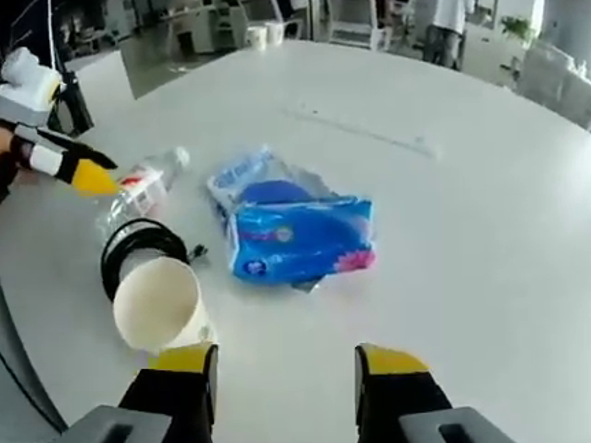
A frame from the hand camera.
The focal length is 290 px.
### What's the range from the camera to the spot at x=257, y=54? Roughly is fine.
86 cm

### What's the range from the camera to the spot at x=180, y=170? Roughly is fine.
41 cm

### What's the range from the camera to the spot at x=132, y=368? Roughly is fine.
21 cm

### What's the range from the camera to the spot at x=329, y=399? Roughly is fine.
20 cm

